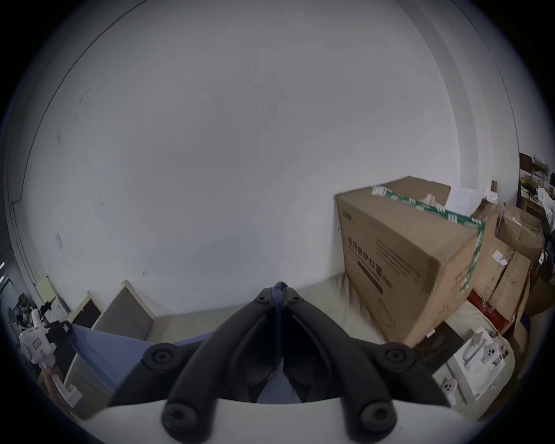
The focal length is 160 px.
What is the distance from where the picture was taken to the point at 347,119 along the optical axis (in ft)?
2.086

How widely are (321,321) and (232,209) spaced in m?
0.734

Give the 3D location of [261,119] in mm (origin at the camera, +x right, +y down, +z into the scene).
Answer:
(-69, -444, 618)

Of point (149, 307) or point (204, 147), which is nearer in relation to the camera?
point (204, 147)

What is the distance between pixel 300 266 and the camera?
90.8 centimetres

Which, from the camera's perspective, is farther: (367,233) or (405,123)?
(405,123)

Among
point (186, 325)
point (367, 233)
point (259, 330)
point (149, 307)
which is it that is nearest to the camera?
point (259, 330)

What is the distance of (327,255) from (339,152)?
55.7 centimetres

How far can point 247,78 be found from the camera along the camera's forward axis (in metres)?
0.532

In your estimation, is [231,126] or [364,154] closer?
[231,126]

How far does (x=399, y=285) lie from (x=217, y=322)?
0.953 m

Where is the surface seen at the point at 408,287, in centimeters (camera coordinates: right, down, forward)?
(37.3, 18.7, 34.6)

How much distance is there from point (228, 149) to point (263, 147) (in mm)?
154

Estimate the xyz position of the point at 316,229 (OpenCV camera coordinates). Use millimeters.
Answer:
(200, 35, 835)

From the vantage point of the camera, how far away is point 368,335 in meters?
0.531

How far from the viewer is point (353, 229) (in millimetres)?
684

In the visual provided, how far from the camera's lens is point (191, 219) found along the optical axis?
751 millimetres

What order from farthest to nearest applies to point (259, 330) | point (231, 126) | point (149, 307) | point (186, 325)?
point (149, 307) > point (186, 325) > point (231, 126) > point (259, 330)

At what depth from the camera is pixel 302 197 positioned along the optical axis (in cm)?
77.0

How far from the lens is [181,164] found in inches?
25.66

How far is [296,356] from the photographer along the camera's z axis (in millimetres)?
72

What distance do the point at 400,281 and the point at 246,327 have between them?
0.522 meters

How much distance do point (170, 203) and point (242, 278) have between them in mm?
570
